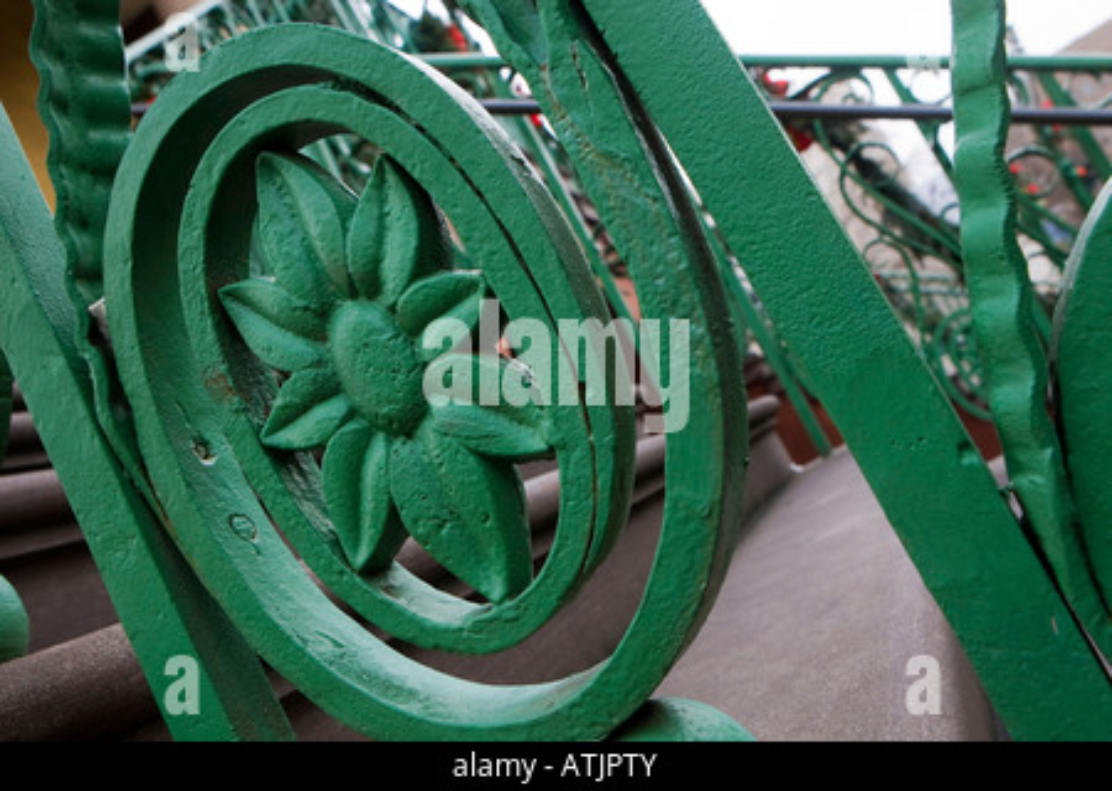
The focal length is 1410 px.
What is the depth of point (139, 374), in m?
0.386
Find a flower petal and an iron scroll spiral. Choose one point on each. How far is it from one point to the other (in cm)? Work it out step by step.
Flower petal: pixel (463, 512), depth ≈ 33.9 cm
Iron scroll spiral: pixel (295, 367), depth ≈ 36.2 cm
Gap across the image ≈ 5.7 cm
Depth gap = 36.2 − 33.9 = 2.3 cm
Distance = √(gap across the image² + depth gap²) = √(5.7² + 2.3²) = 6.1 cm
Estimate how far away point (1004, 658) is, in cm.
29.4
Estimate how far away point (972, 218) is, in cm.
30.0
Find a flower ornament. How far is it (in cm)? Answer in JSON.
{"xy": [379, 372], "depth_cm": 34.4}
